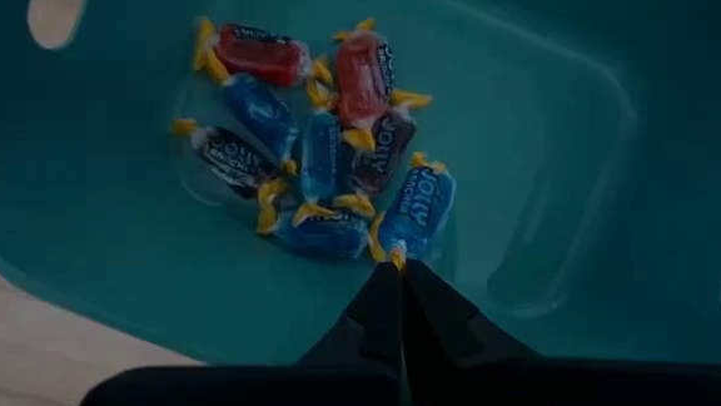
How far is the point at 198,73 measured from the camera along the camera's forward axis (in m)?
0.147

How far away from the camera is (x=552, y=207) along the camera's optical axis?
16.9cm

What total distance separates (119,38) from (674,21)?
0.586ft

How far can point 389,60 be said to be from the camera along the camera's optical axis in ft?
0.499

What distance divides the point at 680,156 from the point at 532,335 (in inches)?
3.35

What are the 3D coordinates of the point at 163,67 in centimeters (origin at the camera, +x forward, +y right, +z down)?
(13.7, -6.7, -4.6)

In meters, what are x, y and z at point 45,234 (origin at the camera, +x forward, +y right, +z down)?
(0.088, -0.070, 0.007)

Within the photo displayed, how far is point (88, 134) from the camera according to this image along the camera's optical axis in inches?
4.43

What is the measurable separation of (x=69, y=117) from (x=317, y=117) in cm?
7.5

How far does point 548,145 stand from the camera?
16.9cm

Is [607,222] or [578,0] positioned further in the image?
[607,222]

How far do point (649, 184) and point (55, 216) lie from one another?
7.69 inches

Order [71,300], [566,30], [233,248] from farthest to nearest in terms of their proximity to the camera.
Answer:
[566,30], [233,248], [71,300]

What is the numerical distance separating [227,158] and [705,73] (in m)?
0.168

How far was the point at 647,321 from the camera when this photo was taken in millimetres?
141

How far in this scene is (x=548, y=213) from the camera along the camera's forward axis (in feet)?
0.555

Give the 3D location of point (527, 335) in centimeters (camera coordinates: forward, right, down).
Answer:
(15.9, 6.5, 5.1)

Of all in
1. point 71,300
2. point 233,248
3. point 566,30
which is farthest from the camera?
point 566,30

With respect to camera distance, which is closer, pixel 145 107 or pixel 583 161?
pixel 145 107

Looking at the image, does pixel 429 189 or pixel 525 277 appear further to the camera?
pixel 525 277

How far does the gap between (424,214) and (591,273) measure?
8.0 centimetres

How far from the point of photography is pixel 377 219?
15.1cm

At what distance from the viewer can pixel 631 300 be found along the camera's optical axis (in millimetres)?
150
